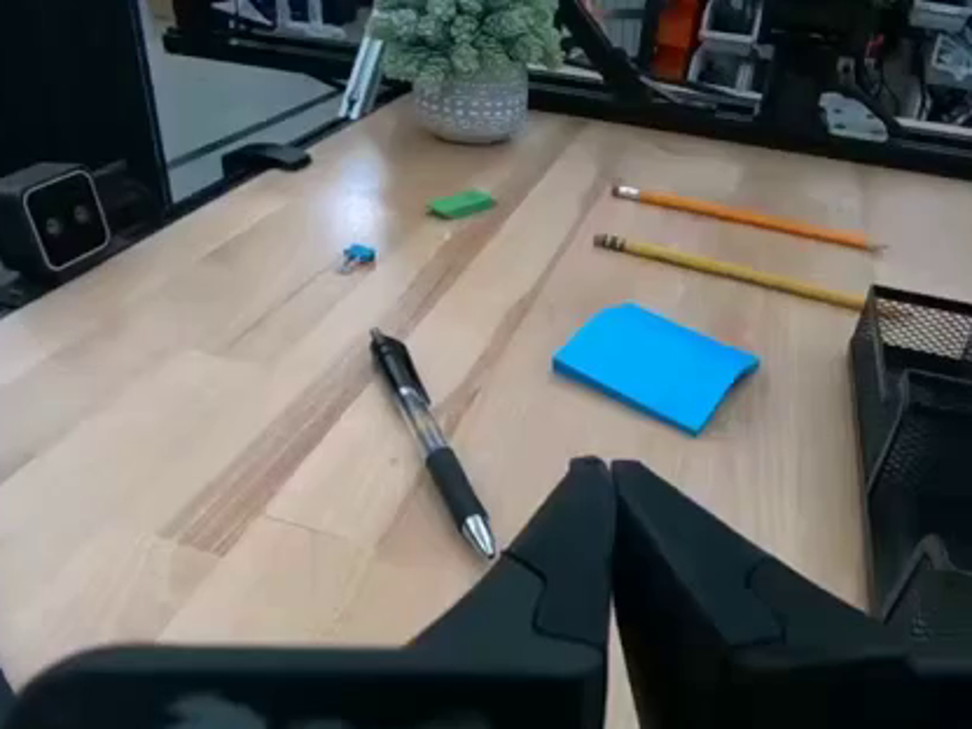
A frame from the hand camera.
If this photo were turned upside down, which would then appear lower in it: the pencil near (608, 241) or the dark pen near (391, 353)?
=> The pencil
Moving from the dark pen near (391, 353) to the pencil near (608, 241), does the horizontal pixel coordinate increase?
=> Yes
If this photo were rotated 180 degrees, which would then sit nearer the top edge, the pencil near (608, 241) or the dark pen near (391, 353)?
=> The dark pen
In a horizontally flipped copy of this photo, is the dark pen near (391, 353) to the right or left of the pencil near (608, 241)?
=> Right
